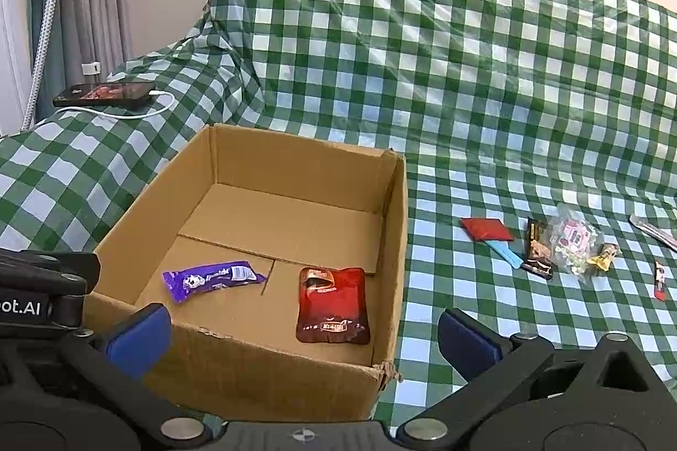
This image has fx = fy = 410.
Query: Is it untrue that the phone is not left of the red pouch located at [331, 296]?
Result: Yes
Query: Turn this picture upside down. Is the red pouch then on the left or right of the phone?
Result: Left
